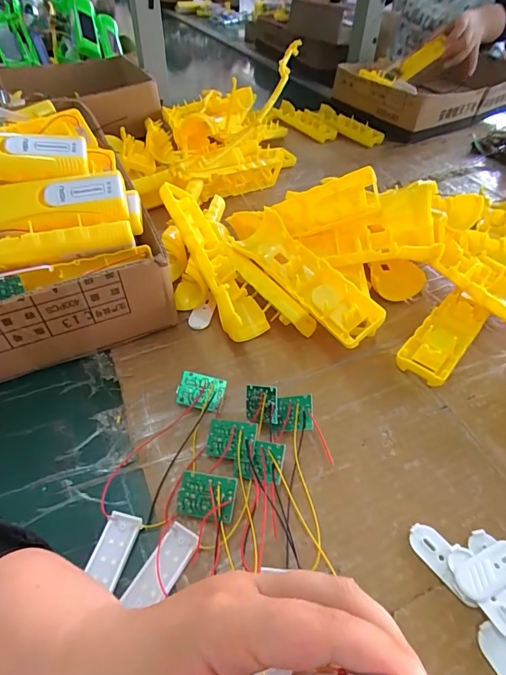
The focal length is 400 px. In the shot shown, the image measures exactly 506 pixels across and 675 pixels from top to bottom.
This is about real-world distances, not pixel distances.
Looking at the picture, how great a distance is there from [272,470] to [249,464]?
1.7 cm

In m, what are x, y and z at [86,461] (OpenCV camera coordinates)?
(-0.118, 0.088, 0.288)

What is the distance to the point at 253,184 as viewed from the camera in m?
0.57

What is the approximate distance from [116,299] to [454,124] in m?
0.77

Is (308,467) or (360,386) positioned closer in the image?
(308,467)

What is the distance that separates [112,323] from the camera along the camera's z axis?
13.19 inches

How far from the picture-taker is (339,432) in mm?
299

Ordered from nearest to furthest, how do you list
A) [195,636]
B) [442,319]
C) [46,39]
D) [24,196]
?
[195,636] < [24,196] < [442,319] < [46,39]

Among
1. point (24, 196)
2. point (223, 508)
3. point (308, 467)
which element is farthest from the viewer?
point (24, 196)

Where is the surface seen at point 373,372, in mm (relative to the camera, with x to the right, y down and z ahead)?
(102, 30, 339)

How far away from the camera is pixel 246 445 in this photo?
0.910 feet

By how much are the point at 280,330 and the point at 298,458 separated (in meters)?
0.13

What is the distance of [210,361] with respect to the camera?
34.8cm

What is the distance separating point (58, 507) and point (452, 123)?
883mm

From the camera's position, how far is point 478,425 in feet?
1.00

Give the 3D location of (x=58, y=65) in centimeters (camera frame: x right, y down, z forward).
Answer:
(-34.3, -48.0, 72.1)

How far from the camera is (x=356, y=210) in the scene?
0.38 meters

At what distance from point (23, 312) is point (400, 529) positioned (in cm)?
29.4

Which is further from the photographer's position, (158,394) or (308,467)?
(158,394)

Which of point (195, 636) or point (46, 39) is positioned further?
point (46, 39)

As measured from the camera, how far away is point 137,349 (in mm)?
356

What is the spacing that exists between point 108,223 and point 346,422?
0.24 m

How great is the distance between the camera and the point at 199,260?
35.0 cm
